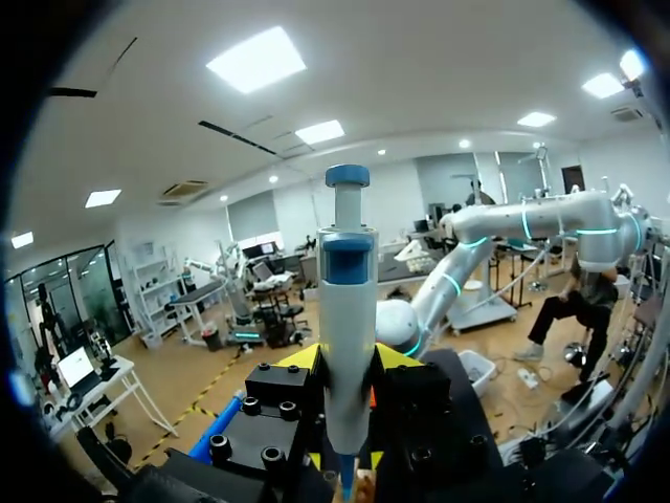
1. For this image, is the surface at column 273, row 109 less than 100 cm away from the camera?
no
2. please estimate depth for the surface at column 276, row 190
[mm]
5450
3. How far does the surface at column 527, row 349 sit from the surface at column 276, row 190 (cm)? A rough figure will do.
596
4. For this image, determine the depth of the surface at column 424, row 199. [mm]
5042
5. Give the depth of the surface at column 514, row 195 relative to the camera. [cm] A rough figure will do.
458
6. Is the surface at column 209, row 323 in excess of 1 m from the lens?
yes
